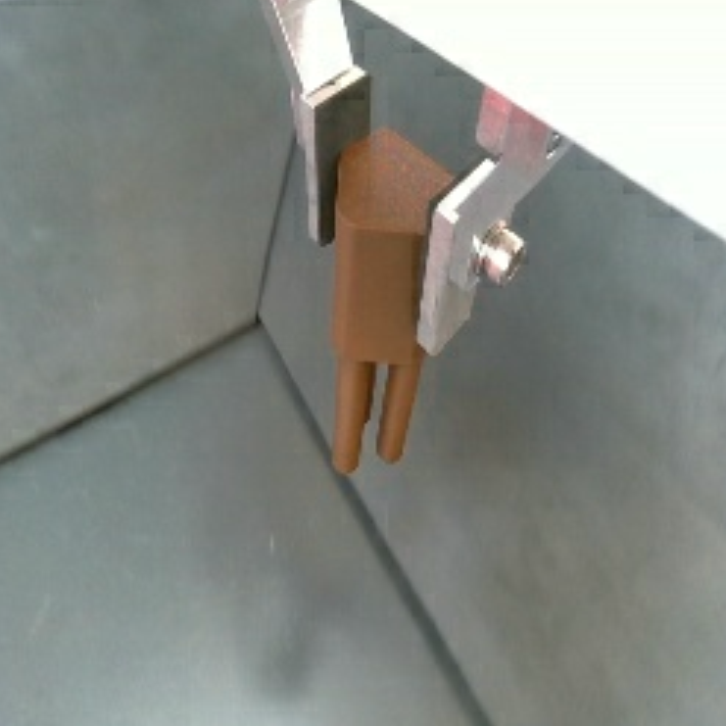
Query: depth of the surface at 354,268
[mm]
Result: 132 millimetres
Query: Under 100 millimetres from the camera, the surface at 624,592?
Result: no
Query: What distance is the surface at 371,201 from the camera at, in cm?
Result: 13.4 centimetres
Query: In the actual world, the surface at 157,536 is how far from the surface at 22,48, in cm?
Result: 25.2 centimetres
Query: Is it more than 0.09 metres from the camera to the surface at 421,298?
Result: yes
